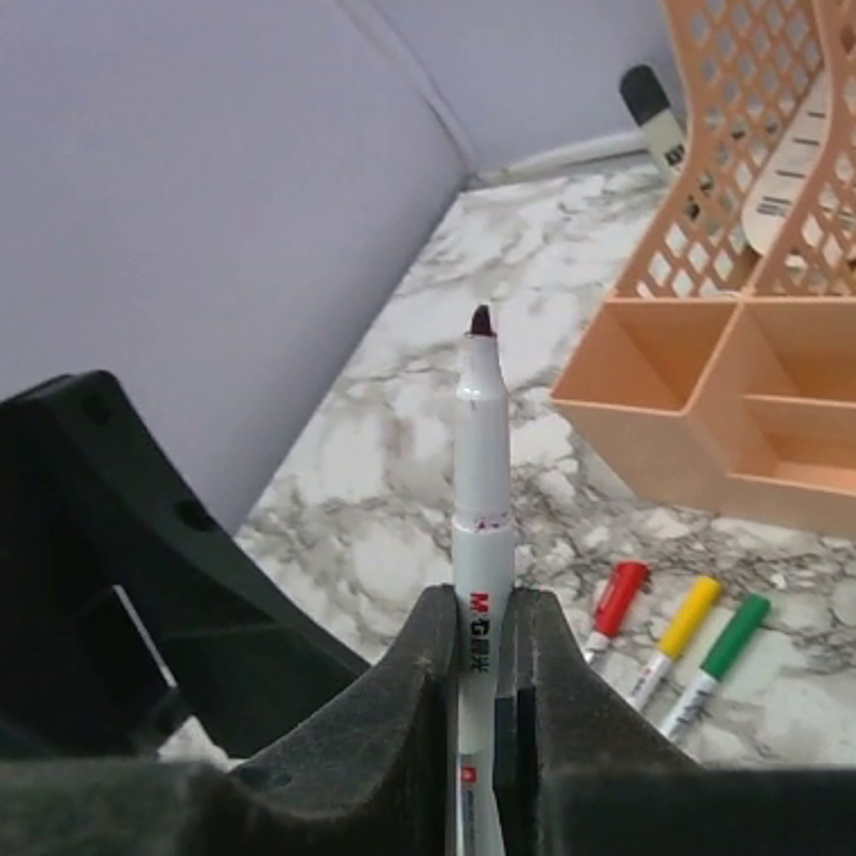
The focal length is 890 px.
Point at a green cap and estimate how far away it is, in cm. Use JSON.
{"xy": [755, 606], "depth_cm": 39.4}
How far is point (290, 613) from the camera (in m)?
0.20
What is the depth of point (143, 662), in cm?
22.4
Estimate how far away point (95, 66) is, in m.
0.62
